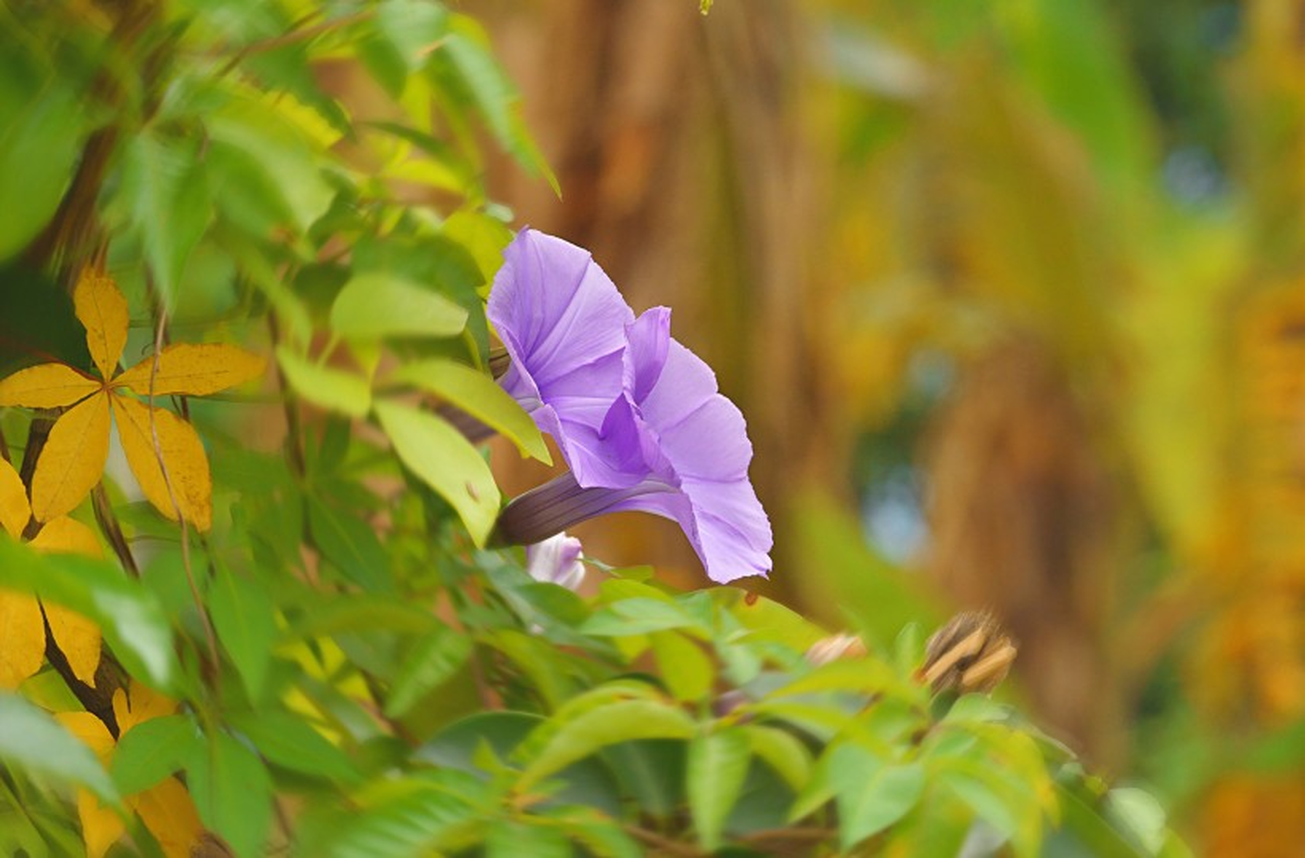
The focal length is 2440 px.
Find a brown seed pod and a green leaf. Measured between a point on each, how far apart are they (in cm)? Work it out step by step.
Brown seed pod: pixel (968, 655), depth ≈ 56.8 cm
Green leaf: pixel (605, 734), depth ≈ 51.5 cm
Offset in the image plane ≈ 8.4 cm
Depth offset = 56.8 − 51.5 = 5.3 cm
Distance = √(offset in the image plane² + depth offset²) = √(8.4² + 5.3²) = 9.9 cm
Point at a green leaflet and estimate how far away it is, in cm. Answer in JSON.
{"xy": [476, 400], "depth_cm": 51.6}
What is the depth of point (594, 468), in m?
0.525
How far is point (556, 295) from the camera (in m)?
0.542
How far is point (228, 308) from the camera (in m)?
0.575
